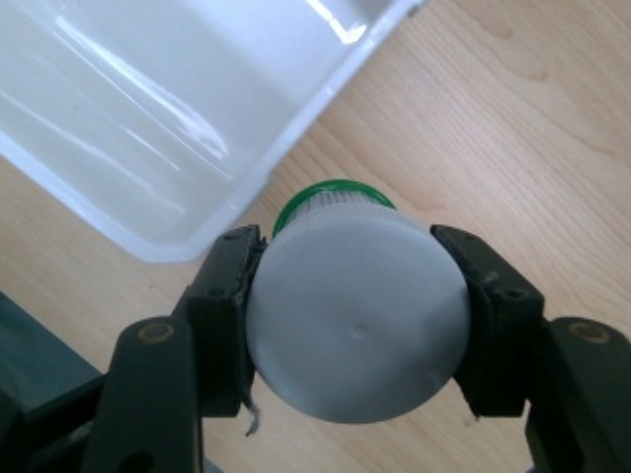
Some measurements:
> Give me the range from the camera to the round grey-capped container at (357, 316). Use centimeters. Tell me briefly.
8.1 cm.
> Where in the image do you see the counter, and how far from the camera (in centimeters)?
(562, 138), 26.4 cm
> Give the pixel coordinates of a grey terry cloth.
I don't see a grey terry cloth.
